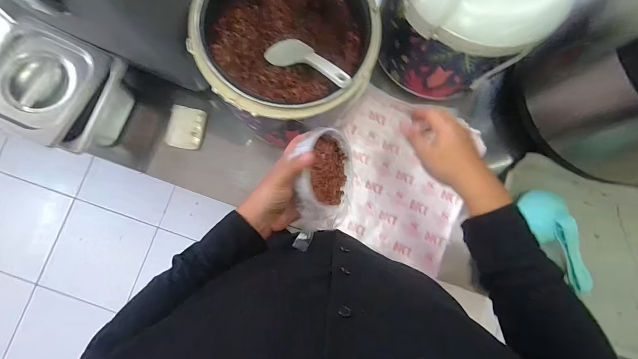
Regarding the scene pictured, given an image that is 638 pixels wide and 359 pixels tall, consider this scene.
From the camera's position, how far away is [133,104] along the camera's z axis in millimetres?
585

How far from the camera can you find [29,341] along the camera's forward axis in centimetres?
133.4

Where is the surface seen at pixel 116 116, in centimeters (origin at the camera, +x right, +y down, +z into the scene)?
(-36.3, -11.2, 54.9)

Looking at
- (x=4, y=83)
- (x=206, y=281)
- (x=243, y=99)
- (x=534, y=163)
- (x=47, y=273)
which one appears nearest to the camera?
(x=206, y=281)

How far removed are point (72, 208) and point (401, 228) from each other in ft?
5.079

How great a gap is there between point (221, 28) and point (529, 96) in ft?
1.816

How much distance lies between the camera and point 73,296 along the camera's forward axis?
4.748 feet

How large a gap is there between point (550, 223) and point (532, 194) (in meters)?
0.055

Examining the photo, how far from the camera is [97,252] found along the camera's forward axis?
59.03 inches

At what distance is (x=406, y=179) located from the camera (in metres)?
0.585

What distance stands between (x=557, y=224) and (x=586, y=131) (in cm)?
20.5

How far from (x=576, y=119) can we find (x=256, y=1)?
2.061 feet

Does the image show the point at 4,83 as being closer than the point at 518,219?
No

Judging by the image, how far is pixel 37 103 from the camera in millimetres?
479

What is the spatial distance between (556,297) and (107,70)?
68.7 cm

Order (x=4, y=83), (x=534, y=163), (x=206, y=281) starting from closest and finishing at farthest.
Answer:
(x=206, y=281) → (x=4, y=83) → (x=534, y=163)

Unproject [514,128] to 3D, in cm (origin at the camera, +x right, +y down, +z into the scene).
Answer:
(39.4, -10.2, 61.7)

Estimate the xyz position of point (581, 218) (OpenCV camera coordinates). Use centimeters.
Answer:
(51.1, 7.5, 59.7)

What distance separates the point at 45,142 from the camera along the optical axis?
0.462 m

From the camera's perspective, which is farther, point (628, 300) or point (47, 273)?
point (47, 273)

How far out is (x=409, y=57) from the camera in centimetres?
49.5

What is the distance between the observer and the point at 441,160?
0.382 m

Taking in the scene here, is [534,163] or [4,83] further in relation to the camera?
[534,163]
